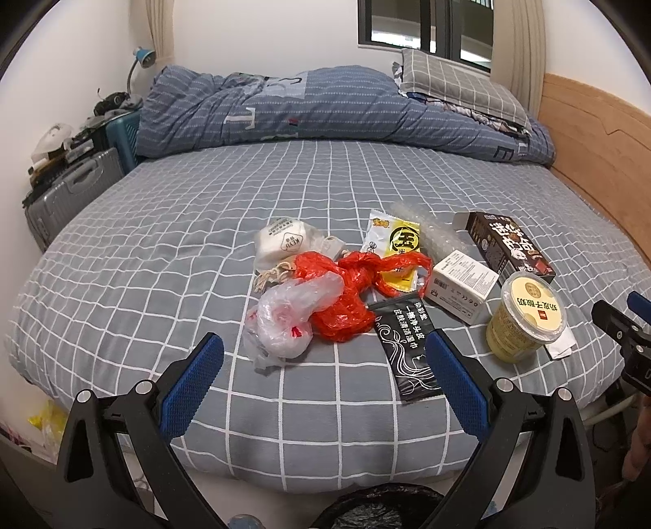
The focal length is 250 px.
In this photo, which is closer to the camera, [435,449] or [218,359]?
[218,359]

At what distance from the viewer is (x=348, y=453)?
0.165 metres

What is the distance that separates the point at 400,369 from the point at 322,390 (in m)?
0.073

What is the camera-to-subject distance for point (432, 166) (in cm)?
68.6

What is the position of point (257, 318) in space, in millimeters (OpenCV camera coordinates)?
(-55, 42, 202)

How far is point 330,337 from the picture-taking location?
0.228 meters

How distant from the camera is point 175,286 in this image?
285mm

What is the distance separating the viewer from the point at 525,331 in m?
0.164

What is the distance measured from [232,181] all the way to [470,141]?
0.880 metres

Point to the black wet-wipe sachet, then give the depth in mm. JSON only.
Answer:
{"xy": [403, 345], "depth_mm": 221}

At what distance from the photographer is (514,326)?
17.6 cm

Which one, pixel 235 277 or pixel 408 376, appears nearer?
pixel 408 376

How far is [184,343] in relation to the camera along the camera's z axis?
229mm

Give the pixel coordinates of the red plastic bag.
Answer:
[346,297]

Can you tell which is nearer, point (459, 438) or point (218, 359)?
point (218, 359)

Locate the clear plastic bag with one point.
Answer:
[284, 318]

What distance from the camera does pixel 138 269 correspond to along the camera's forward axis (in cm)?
30.2

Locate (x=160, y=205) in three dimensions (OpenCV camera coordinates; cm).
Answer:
(-37.3, -14.4, 47.8)

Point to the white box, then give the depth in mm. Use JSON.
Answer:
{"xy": [464, 285], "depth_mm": 231}

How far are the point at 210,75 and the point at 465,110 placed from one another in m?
1.108

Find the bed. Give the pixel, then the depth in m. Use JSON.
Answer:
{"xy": [122, 228], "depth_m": 0.408}

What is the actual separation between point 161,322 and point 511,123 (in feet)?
4.400
